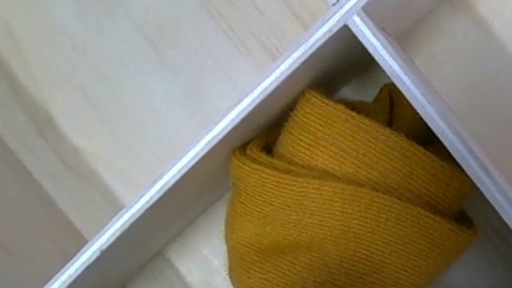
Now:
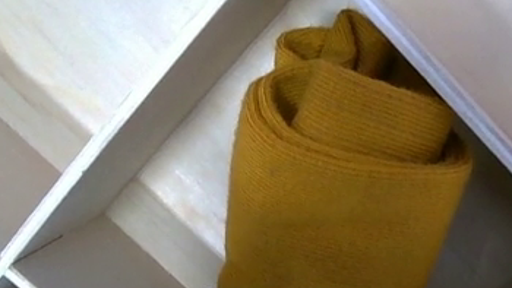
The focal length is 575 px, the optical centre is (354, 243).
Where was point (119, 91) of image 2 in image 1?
[156, 163]
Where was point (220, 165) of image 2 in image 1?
hidden
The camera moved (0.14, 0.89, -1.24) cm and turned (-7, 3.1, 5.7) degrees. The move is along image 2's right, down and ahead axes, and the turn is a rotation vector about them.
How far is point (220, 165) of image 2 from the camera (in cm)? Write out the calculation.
In image 1: hidden, so can't triangulate
Depth ≈ 17.3 cm
